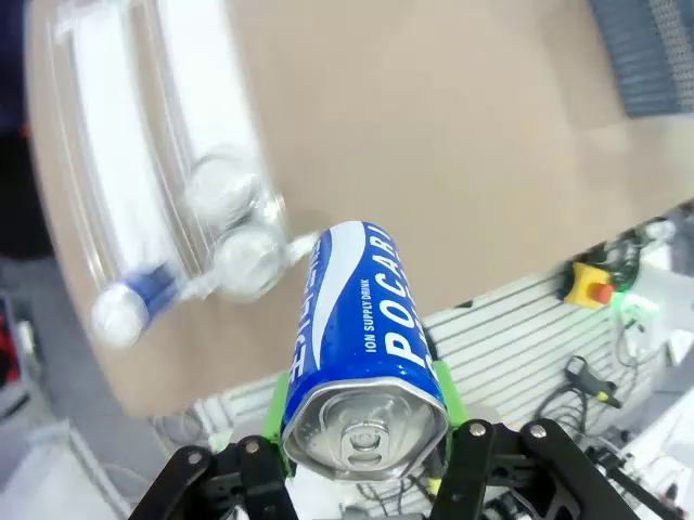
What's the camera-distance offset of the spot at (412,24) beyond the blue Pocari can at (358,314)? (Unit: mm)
280 millimeters

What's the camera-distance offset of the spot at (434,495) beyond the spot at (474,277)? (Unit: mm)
187 millimeters

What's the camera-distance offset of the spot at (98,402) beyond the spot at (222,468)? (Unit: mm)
1178 millimeters

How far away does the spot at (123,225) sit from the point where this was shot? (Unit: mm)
385 millimeters

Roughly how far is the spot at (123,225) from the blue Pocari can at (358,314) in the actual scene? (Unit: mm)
370 millimeters

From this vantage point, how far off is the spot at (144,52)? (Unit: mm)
353 millimeters

